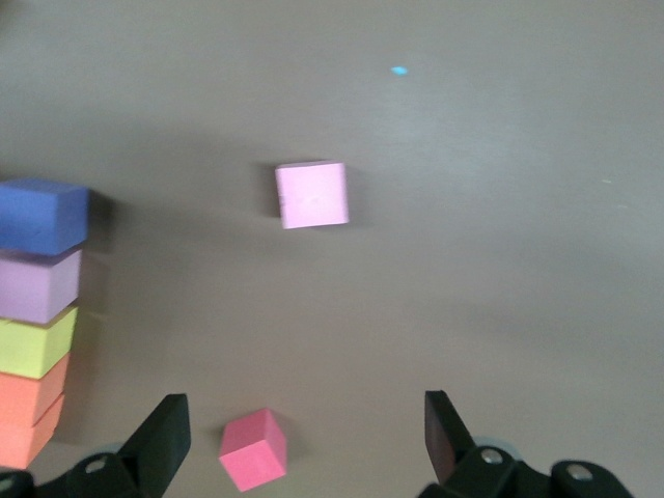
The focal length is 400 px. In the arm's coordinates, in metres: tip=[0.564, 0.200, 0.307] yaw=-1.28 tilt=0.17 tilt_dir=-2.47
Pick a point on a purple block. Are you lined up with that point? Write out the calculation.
Purple block: at (37, 284)
Going straight down, the gripper lands at: (304, 229)
Offset right in the picture ≈ -0.260 m
Offset up in the picture ≈ -0.032 m
Picture right, in the arm's axes = (cos(yaw), sin(yaw)) = (cos(-1.28), sin(-1.28)) = (0.287, -0.958)
Picture up, in the arm's axes = (-sin(yaw), cos(yaw)) = (0.958, 0.287)
Move = offset right · picture right + offset up · picture up = -0.260 · (0.287, -0.958) + (-0.032) · (0.958, 0.287) = (-0.105, 0.240) m
Goal = tip + move = (0.564, 0.200) + (-0.105, 0.240) = (0.459, 0.440) m
Distance to move = √((-0.105)² + 0.240²) = 0.262 m
Lined up (within 0.02 m)? 0.262 ≥ 0.02, so no
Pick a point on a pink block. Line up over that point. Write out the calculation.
Pink block: at (252, 457)
Going straight down, the gripper lands at: (304, 229)
Offset right in the picture ≈ -0.071 m
Offset up in the picture ≈ -0.262 m
Picture right, in the arm's axes = (cos(yaw), sin(yaw)) = (cos(-1.28), sin(-1.28)) = (0.287, -0.958)
Picture up, in the arm's axes = (-sin(yaw), cos(yaw)) = (0.958, 0.287)
Move = offset right · picture right + offset up · picture up = -0.071 · (0.287, -0.958) + (-0.262) · (0.958, 0.287) = (-0.271, -0.007) m
Goal = tip + move = (0.564, 0.200) + (-0.271, -0.007) = (0.293, 0.193) m
Distance to move = √((-0.271)² + (-0.007)²) = 0.271 m
Lined up already (within 0.02 m)? 0.271 ≥ 0.02, so no
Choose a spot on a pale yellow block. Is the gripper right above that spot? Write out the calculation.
Pale yellow block: at (31, 348)
Going straight down, the gripper lands at: (304, 229)
Offset right in the picture ≈ -0.283 m
Offset up in the picture ≈ -0.101 m
Picture right, in the arm's axes = (cos(yaw), sin(yaw)) = (cos(-1.28), sin(-1.28)) = (0.287, -0.958)
Picture up, in the arm's axes = (-sin(yaw), cos(yaw)) = (0.958, 0.287)
Move = offset right · picture right + offset up · picture up = -0.283 · (0.287, -0.958) + (-0.101) · (0.958, 0.287) = (-0.178, 0.242) m
Goal = tip + move = (0.564, 0.200) + (-0.178, 0.242) = (0.386, 0.442) m
Distance to move = √((-0.178)² + 0.242²) = 0.300 m
Lined up (within 0.02 m)? 0.300 ≥ 0.02, so no
